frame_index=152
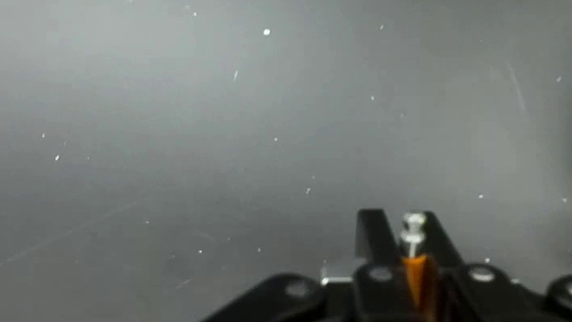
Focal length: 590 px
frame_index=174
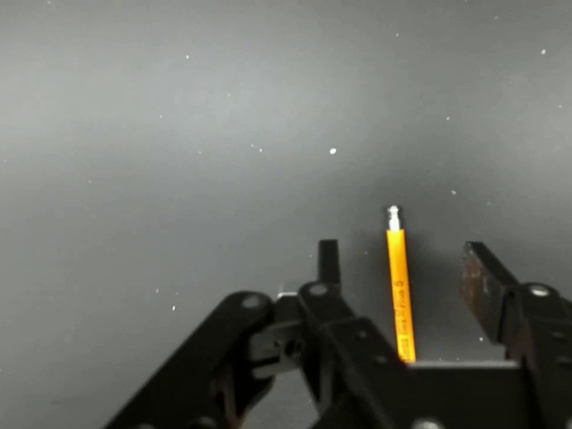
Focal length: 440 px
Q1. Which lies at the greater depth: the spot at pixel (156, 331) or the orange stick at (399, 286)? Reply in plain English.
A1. Probably the spot at pixel (156, 331).

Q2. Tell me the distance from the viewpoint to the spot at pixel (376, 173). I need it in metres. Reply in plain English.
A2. About 0.205 metres.

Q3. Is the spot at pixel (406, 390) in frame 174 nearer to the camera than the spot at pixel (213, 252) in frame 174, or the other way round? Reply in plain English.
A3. The closer one is the spot at pixel (406, 390) in frame 174.

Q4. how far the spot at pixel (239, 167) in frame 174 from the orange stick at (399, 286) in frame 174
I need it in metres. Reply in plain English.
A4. About 0.098 metres, straight-line.

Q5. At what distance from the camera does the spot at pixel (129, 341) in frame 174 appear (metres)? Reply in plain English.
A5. 0.253 metres from the camera.

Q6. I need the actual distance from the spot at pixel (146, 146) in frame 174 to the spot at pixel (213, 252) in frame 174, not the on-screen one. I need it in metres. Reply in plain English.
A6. roughly 0.065 metres

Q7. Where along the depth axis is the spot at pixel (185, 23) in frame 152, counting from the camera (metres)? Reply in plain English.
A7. It's roughly 0.291 metres from the lens.

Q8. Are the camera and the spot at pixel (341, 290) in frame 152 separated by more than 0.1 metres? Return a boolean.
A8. true

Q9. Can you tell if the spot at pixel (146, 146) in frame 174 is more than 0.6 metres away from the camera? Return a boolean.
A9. false

